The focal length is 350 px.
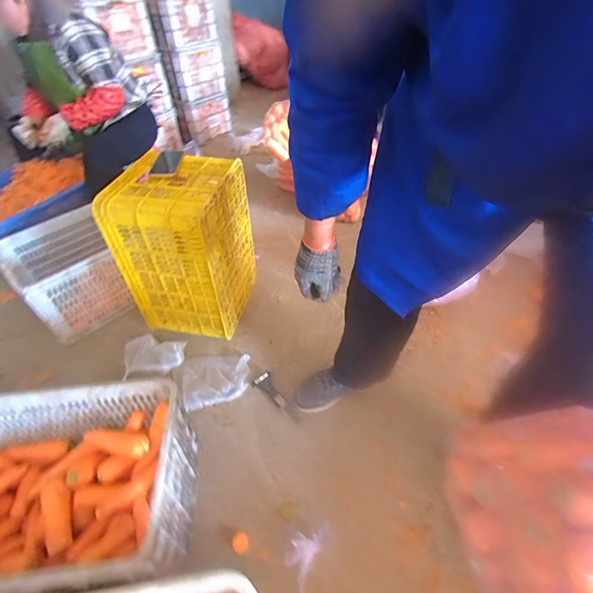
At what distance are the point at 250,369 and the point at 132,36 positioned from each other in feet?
6.75

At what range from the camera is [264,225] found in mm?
1744

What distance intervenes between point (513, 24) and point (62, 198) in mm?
1671

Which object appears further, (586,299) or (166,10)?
(166,10)

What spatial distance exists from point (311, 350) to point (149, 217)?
64.4 centimetres

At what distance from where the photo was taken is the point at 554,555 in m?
0.32

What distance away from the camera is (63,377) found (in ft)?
4.15

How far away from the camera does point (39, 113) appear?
5.328ft

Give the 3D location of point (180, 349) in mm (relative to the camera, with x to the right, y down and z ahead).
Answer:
(-403, 185, 1204)

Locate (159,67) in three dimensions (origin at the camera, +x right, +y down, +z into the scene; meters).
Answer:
(-0.830, -1.390, 2.113)

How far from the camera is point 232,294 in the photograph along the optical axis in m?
1.20

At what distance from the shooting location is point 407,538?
811mm

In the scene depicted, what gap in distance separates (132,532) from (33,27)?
2.00 meters

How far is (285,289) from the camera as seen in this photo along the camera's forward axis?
4.681 ft

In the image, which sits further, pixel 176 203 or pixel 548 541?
pixel 176 203

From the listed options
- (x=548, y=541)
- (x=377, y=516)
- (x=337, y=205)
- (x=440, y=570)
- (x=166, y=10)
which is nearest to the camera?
(x=548, y=541)

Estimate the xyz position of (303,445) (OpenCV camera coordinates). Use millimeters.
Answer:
(19, 413, 961)

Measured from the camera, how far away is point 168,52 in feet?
7.05

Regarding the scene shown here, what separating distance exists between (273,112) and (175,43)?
3.357 ft

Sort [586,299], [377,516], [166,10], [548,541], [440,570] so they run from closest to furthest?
1. [548,541]
2. [586,299]
3. [440,570]
4. [377,516]
5. [166,10]

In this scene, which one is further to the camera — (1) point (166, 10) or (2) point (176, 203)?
(1) point (166, 10)

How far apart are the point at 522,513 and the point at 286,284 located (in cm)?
115.6

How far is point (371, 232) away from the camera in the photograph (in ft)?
2.09
